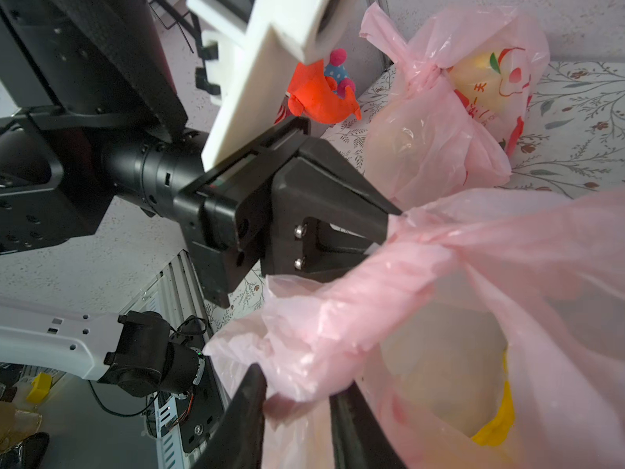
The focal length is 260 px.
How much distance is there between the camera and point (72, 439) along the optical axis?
487mm

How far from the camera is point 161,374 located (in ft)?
1.158

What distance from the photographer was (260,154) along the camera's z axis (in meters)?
0.117

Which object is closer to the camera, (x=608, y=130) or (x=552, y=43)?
(x=608, y=130)

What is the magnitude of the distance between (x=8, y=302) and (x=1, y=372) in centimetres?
68.4

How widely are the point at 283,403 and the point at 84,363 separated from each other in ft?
1.139

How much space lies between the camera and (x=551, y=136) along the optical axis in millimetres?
378

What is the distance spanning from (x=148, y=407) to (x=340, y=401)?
527mm

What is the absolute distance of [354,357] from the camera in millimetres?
74

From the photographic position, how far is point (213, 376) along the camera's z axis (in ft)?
1.362

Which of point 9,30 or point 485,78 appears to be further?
point 485,78

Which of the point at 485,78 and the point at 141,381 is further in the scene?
the point at 485,78

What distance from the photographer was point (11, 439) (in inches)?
19.92

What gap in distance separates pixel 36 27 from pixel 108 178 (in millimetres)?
69

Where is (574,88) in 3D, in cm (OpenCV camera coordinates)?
(38.2, -19.9, 40.2)

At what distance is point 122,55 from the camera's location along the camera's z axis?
0.100 m

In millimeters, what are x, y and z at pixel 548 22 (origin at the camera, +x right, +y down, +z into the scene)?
(387, -327, 449)

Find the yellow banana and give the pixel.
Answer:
[497, 425]
